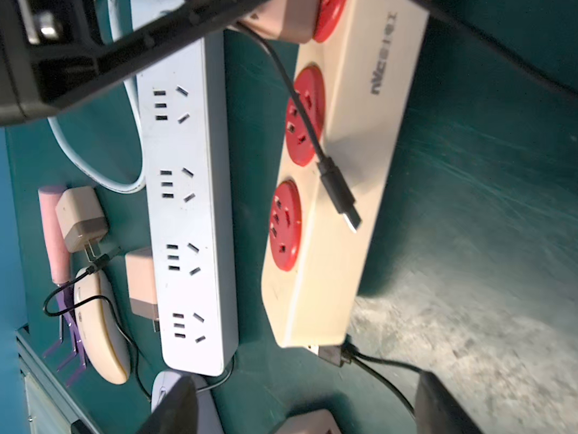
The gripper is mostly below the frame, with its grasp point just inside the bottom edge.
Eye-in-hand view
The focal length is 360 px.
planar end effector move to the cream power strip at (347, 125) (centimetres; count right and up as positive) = (1, 5)
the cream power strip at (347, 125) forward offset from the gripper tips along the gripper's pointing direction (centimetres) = 6
